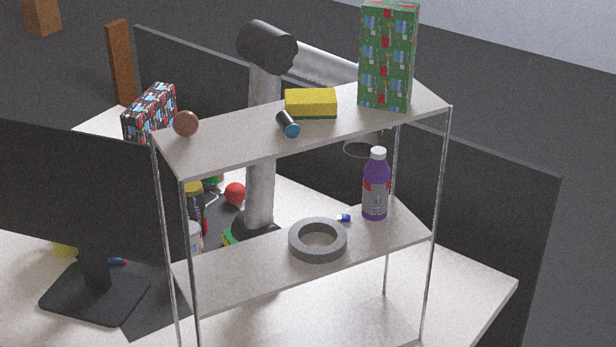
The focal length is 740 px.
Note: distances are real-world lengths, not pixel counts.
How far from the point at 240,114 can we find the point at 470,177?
81.8cm

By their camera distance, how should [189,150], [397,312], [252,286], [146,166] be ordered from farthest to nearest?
[397,312] > [146,166] > [252,286] > [189,150]

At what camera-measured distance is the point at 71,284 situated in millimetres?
1754

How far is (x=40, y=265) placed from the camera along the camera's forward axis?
71.78 inches

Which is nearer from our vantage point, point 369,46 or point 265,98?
point 369,46

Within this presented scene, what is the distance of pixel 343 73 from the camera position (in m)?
1.52

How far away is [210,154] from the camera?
3.815 ft

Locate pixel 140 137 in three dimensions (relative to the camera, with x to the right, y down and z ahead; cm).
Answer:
(-42.9, -9.2, 189.9)

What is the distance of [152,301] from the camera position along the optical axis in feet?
5.65

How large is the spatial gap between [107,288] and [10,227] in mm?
259

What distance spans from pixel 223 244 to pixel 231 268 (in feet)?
1.71

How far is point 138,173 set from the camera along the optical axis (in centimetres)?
147.2

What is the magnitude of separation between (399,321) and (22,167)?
0.89m

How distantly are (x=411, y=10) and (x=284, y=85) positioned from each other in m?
0.99

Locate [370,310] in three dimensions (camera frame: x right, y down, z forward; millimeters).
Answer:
(143, 312, 1687)

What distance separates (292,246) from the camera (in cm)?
139.3

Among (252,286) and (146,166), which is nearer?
(252,286)

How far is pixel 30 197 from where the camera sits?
1617 millimetres

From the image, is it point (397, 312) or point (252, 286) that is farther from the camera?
point (397, 312)

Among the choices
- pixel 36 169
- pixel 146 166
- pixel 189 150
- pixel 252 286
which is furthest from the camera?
pixel 36 169

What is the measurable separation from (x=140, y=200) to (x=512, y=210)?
0.92 m

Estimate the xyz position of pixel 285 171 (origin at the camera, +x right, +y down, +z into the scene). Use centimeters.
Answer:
(-6.9, -0.7, 230.0)

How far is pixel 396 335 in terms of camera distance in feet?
5.33
